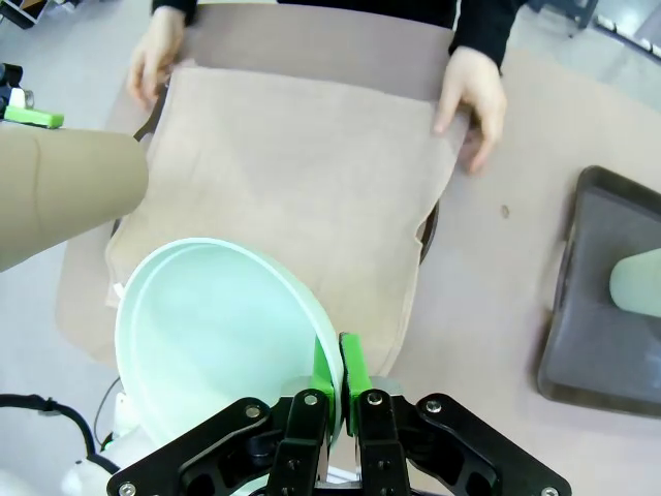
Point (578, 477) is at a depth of 36.6 cm.
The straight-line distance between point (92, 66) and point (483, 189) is 209.1 cm.
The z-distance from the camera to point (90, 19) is 160.5 cm.
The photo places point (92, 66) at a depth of 154.0 cm.
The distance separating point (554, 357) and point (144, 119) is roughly 65.1 cm.
